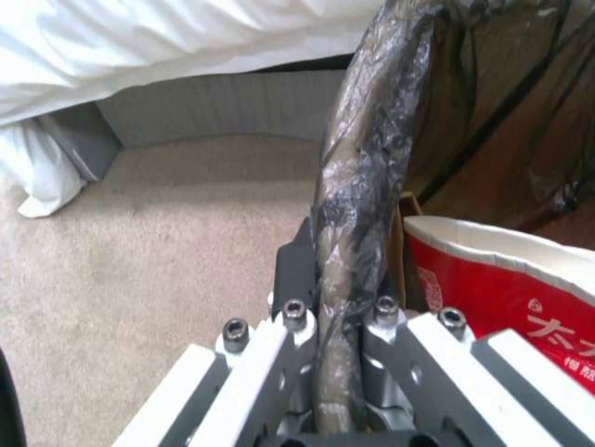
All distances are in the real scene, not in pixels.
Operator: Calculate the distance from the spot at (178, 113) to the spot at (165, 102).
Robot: 3.6 cm
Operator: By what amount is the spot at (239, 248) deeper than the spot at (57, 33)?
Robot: 17.0 cm
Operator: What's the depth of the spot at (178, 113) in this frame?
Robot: 75.3 cm
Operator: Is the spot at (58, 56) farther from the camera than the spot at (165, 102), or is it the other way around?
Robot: the spot at (165, 102)
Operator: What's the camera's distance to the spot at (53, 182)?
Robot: 70.4 cm
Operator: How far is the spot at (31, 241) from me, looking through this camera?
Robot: 71.3 cm
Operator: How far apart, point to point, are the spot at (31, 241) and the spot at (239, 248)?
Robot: 51.4 cm
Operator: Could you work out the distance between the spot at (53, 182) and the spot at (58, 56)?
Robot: 30.2 cm
